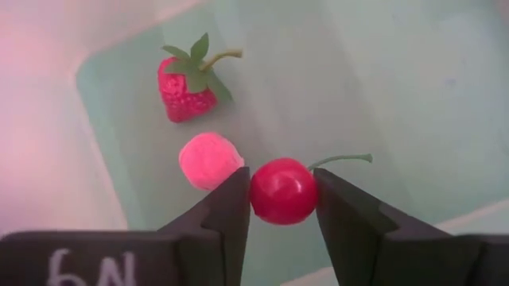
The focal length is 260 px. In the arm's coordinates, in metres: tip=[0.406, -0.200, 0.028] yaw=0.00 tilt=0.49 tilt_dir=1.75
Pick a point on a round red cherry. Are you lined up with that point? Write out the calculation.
Round red cherry: pixel (284, 191)
Where the gripper would land: (279, 186)
Error right in the picture ≈ 0.002 m
Error up in the picture ≈ -0.001 m
Picture right, in the arm's axes = (cos(yaw), sin(yaw)) = (cos(0.00), sin(0.00)) = (1.000, 0.000)
Picture up, in the arm's axes = (-sin(yaw), cos(yaw)) = (0.000, 1.000)
Move = error right · picture right + error up · picture up = 0.002 · (1.000, 0.000) + (-0.001) · (0.000, 1.000) = (0.002, -0.001) m
Goal = tip + move = (0.406, -0.200) + (0.002, -0.001) = (0.408, -0.201) m
Distance to move = √(0.002² + (-0.001)²) = 0.002 m
Lined up (within 0.02 m)? 0.002 < 0.02, so yes
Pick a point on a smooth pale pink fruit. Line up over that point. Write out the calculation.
Smooth pale pink fruit: pixel (208, 160)
Where the gripper would land: (279, 186)
Error right in the picture ≈ -0.033 m
Error up in the picture ≈ 0.012 m
Picture right, in the arm's axes = (cos(yaw), sin(yaw)) = (cos(0.00), sin(0.00)) = (1.000, 0.000)
Picture up, in the arm's axes = (-sin(yaw), cos(yaw)) = (0.000, 1.000)
Move = error right · picture right + error up · picture up = -0.033 · (1.000, 0.000) + 0.012 · (0.000, 1.000) = (-0.033, 0.012) m
Goal = tip + move = (0.406, -0.200) + (-0.033, 0.012) = (0.373, -0.188) m
Distance to move = √((-0.033)² + 0.012²) = 0.035 m
Lined up before moving (within 0.02 m)? 0.035 ≥ 0.02, so no
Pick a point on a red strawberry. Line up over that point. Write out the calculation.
Red strawberry: pixel (184, 91)
Where the gripper would land: (279, 186)
Error right in the picture ≈ -0.045 m
Error up in the picture ≈ 0.045 m
Picture right, in the arm's axes = (cos(yaw), sin(yaw)) = (cos(0.00), sin(0.00)) = (1.000, 0.000)
Picture up, in the arm's axes = (-sin(yaw), cos(yaw)) = (0.000, 1.000)
Move = error right · picture right + error up · picture up = -0.045 · (1.000, 0.000) + 0.045 · (0.000, 1.000) = (-0.045, 0.045) m
Goal = tip + move = (0.406, -0.200) + (-0.045, 0.045) = (0.361, -0.155) m
Distance to move = √((-0.045)² + 0.045²) = 0.064 m
Lined up before moving (within 0.02 m)? 0.064 ≥ 0.02, so no
